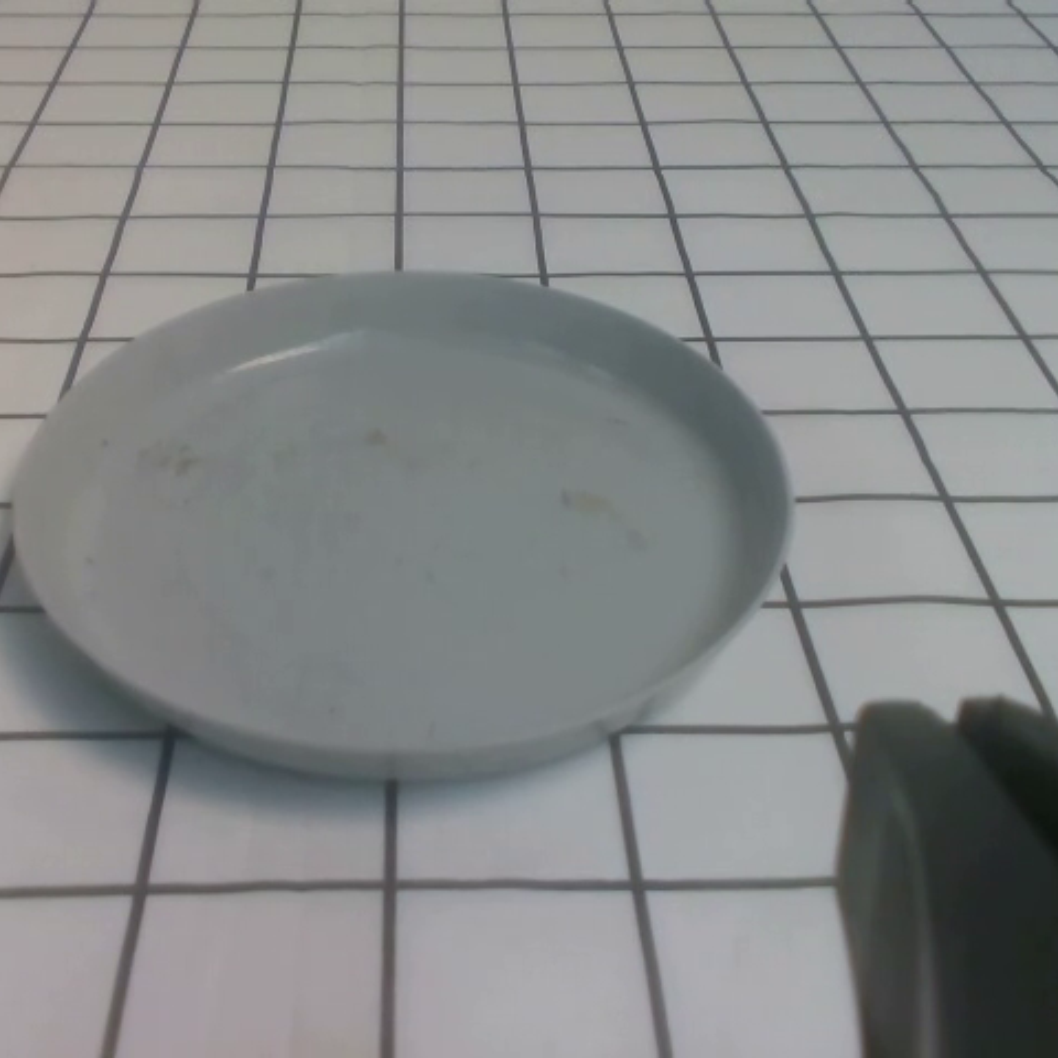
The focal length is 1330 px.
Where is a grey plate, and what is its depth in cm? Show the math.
Location: (406, 519)
Endpoints: (14, 526), (790, 526)
Apparent size = 790 - 14 = 776 px
Real size: about 19.0 cm
Distance from the camera = focal length * real size / apparent size = 1330 * 19.0 / 776 = 32.6 cm
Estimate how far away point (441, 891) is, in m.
0.270
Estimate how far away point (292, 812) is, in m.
0.284
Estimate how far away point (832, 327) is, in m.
0.435
